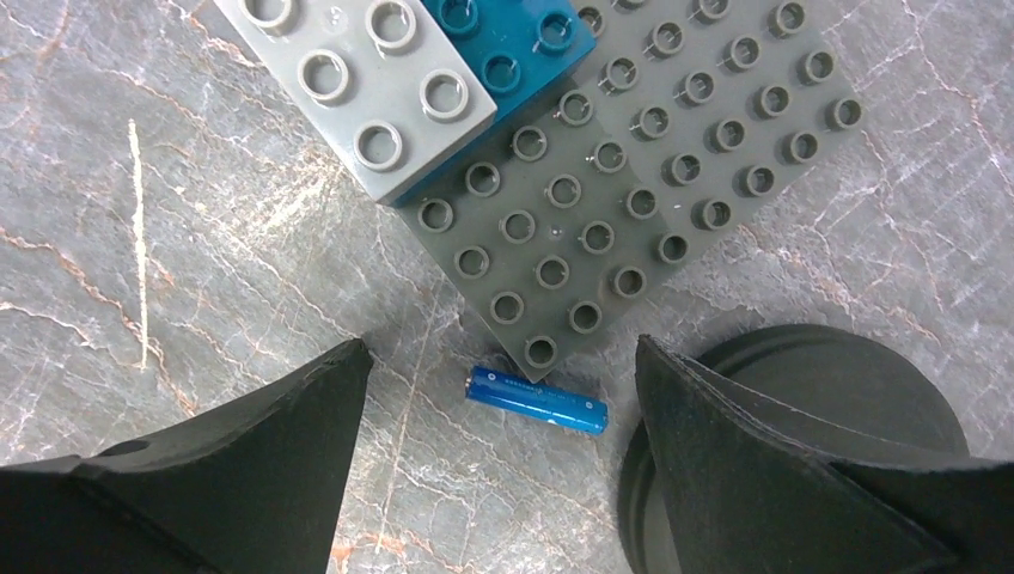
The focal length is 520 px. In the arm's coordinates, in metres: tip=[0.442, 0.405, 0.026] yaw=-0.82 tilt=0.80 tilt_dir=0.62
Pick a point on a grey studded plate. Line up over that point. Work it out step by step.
Grey studded plate: at (575, 229)
Spot straight below the gripper: (499, 347)
Error right in the picture ≈ 0.022 m
Error up in the picture ≈ 0.034 m
Picture right, in the arm's axes = (cos(yaw), sin(yaw)) = (cos(-0.82), sin(-0.82)) = (0.682, -0.731)
Picture up, in the arm's axes = (-sin(yaw), cos(yaw)) = (0.731, 0.682)
Move = error right * picture right + error up * picture up = 0.022 * (0.682, -0.731) + 0.034 * (0.731, 0.682) = (0.040, 0.007) m
Goal = tip + move = (0.442, 0.405) + (0.040, 0.007) = (0.482, 0.412) m
Distance to move = sqrt(0.040^2 + 0.007^2) = 0.041 m
Already lined up (within 0.02 m)? 0.041 >= 0.02, so no
